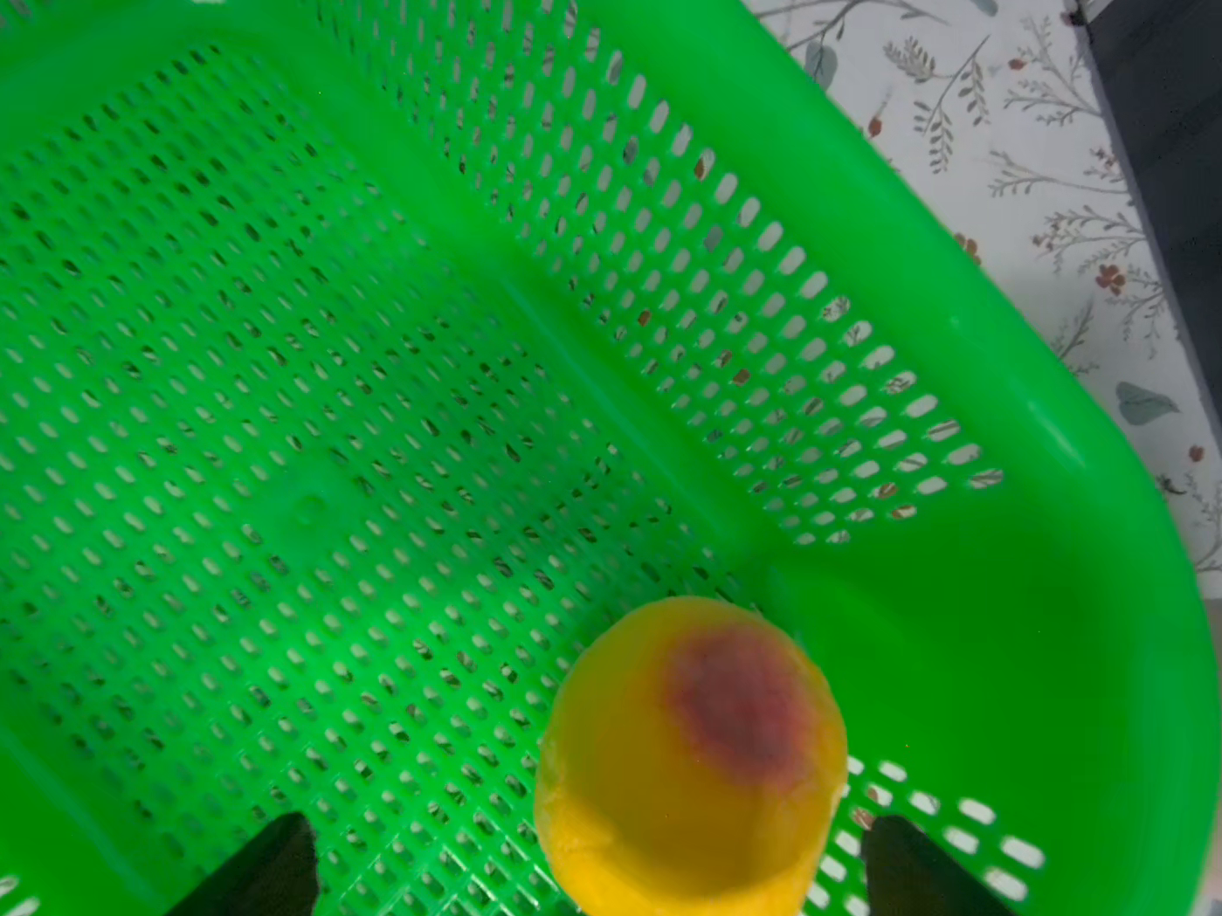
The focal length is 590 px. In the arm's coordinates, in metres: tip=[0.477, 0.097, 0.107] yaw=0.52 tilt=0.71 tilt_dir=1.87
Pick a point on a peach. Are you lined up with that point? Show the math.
Peach: at (693, 780)
Going straight down, the gripper lands at: (578, 811)
Error right in the picture ≈ 0.021 m
Error up in the picture ≈ 0.007 m
Picture right, in the arm's axes = (cos(yaw), sin(yaw)) = (cos(0.52), sin(0.52)) = (0.868, 0.497)
Picture up, in the arm's axes = (-sin(yaw), cos(yaw)) = (-0.497, 0.868)
Move = error right × picture right + error up × picture up = 0.021 × (0.868, 0.497) + 0.007 × (-0.497, 0.868) = (0.015, 0.017) m
Goal = tip + move = (0.477, 0.097) + (0.015, 0.017) = (0.492, 0.114) m
Distance to move = √(0.015² + 0.017²) = 0.023 m
Lined up (within 0.02 m)? 0.023 ≥ 0.02, so no
